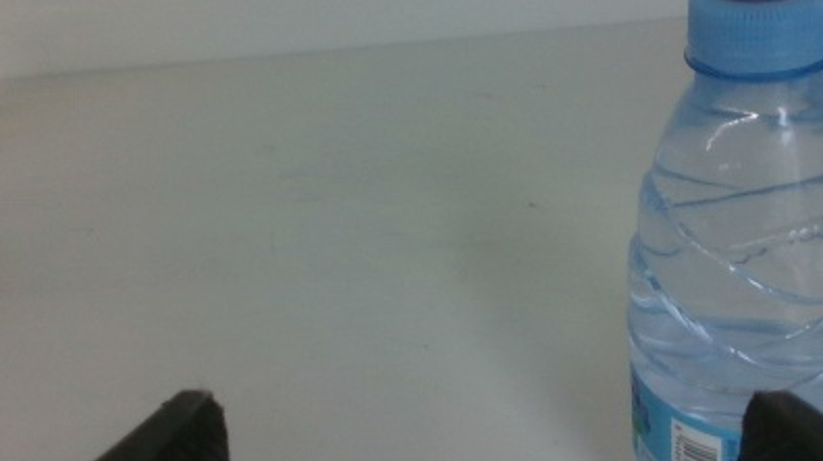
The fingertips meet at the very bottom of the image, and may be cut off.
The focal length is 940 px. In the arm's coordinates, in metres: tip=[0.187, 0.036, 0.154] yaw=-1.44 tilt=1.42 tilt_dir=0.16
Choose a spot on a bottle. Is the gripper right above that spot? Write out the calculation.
Bottle: pixel (759, 277)
Going straight down, the gripper lands: below the picture
Gap right in the picture ≈ 0.060 m
Gap up in the picture ≈ 0.086 m
Picture right, in the arm's axes = (cos(yaw), sin(yaw)) = (cos(-1.44), sin(-1.44)) = (0.130, -0.991)
Picture up, in the arm's axes = (-sin(yaw), cos(yaw)) = (0.991, 0.130)
Move = gap right × picture right + gap up × picture up = 0.060 × (0.130, -0.991) + 0.086 × (0.991, 0.130) = (0.093, -0.048) m
Goal = tip + move = (0.187, 0.036) + (0.093, -0.048) = (0.280, -0.012) m
Length of the move = √(0.093² + (-0.048)²) = 0.105 m
Lined up (within 0.02 m)? 0.105 ≥ 0.02, so no
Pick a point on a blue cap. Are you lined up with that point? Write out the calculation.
Blue cap: pixel (763, 9)
Going straight down, the gripper lands: below the picture
Gap right in the picture ≈ 0.061 m
Gap up in the picture ≈ 0.094 m
Picture right, in the arm's axes = (cos(yaw), sin(yaw)) = (cos(-1.44), sin(-1.44)) = (0.130, -0.991)
Picture up, in the arm's axes = (-sin(yaw), cos(yaw)) = (0.991, 0.130)
Move = gap right × picture right + gap up × picture up = 0.061 × (0.130, -0.991) + 0.094 × (0.991, 0.130) = (0.101, -0.048) m
Goal = tip + move = (0.187, 0.036) + (0.101, -0.048) = (0.288, -0.012) m
Length of the move = √(0.101² + (-0.048)²) = 0.112 m
Lined up (within 0.02 m)? 0.112 ≥ 0.02, so no
